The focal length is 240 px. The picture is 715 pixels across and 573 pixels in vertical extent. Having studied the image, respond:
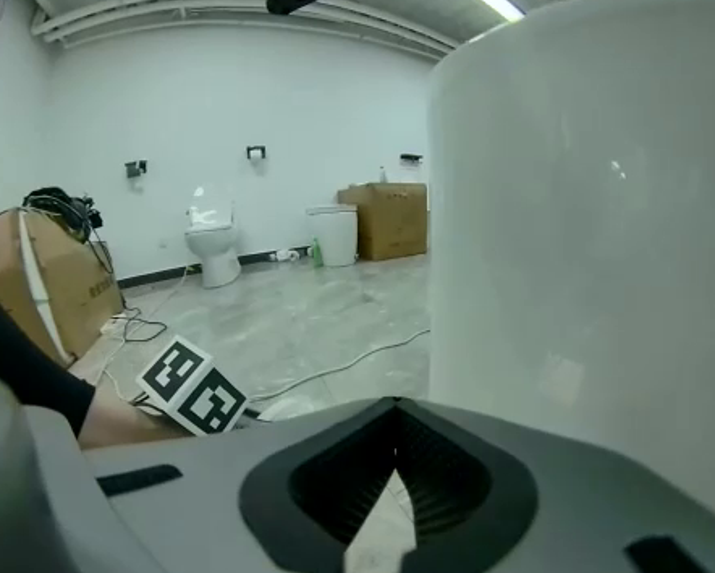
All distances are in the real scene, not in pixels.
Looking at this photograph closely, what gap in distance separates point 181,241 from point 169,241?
0.121 metres

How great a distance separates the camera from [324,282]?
5.045 ft

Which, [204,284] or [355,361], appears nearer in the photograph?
[355,361]

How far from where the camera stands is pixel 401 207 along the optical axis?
1935mm

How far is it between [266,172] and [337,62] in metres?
1.439

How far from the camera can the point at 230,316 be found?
111.7 cm

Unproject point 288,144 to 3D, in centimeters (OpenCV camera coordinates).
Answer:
(-70.0, -136.5, 217.5)

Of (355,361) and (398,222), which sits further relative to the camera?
(398,222)

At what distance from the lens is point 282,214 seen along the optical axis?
233.7 cm

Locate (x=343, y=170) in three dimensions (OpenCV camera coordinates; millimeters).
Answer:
(-167, -1221, 2450)

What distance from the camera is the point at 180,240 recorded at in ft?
6.634

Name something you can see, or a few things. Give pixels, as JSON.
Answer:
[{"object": "tub wall", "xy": [651, 227]}]

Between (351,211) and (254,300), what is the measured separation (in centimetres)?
94.8

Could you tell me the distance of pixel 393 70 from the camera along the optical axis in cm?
229.9

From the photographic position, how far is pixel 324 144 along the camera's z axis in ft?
7.534

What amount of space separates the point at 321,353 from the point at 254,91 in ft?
8.208

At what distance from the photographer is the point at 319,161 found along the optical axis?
2.330 m

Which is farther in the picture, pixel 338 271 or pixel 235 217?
pixel 235 217
